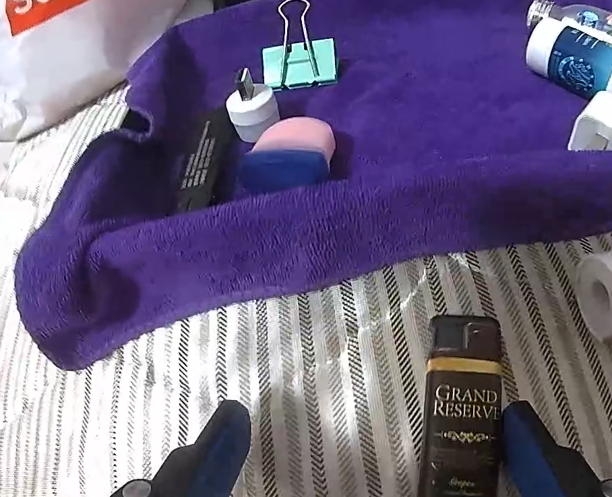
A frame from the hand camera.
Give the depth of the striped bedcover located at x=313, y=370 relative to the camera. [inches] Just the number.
5.1

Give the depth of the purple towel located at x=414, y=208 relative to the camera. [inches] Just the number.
4.8

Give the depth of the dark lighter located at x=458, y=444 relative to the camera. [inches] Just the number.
3.8

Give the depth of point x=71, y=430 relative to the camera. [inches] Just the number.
5.4

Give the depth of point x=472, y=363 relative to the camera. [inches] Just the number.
4.3

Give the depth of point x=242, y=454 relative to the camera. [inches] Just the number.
4.1

